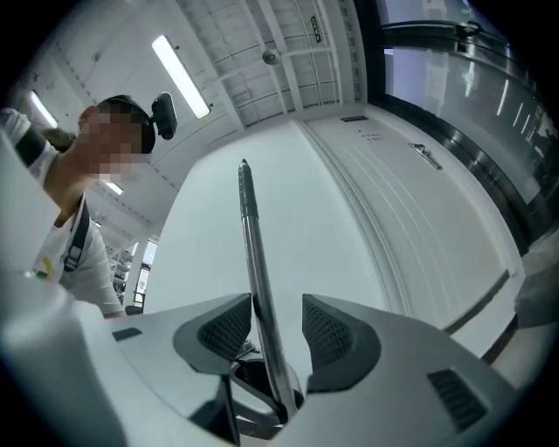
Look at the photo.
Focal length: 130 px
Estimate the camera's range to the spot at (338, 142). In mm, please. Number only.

921

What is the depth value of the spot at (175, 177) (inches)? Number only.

89.1

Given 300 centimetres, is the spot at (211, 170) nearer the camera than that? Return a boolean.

True

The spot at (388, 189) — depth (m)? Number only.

0.587

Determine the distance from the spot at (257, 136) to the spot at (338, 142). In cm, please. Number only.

95.4

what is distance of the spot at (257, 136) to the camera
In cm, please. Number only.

138.9

